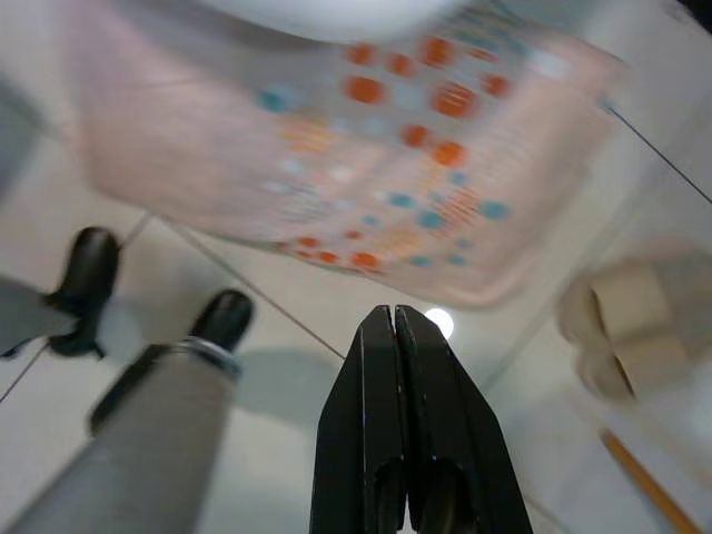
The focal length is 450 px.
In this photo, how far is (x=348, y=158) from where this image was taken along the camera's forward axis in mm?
544

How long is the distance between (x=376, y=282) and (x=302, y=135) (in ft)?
0.891

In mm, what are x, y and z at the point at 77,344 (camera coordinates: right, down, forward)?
(-409, 118, 663)

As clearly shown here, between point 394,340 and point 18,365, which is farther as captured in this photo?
point 18,365

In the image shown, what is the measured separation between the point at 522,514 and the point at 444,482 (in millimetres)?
11

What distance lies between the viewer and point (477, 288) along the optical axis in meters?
0.710

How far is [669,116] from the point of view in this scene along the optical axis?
863 mm

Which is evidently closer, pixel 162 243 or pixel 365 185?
pixel 365 185

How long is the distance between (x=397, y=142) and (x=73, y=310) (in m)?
0.506

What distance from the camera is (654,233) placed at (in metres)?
0.814

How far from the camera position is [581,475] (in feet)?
2.666

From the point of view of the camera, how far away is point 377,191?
22.42 inches

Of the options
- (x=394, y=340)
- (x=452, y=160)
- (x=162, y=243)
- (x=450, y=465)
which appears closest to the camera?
(x=450, y=465)

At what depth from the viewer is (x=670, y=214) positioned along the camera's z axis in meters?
0.825

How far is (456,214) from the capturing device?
23.77 inches

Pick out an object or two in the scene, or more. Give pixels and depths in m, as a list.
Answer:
- pillow [335, 145]: 0.535 m

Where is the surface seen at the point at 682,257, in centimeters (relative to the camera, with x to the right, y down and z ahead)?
(59.4, -1.2, 81.7)

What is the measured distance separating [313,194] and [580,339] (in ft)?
1.756
